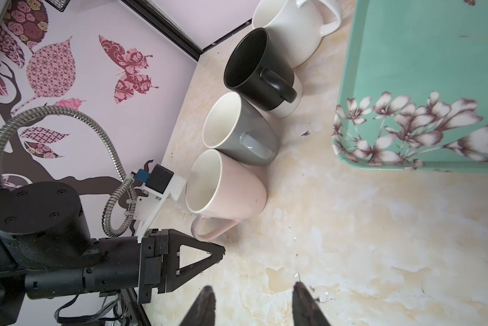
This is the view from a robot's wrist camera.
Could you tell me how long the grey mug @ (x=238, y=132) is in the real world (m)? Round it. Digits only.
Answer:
0.12
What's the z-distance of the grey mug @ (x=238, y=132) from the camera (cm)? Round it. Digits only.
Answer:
27
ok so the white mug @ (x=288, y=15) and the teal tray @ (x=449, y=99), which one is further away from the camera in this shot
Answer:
white mug
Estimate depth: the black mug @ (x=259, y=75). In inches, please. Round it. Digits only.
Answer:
11
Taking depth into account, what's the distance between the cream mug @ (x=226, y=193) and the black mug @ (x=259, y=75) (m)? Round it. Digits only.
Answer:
0.15
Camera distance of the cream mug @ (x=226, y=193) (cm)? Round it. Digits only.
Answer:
26
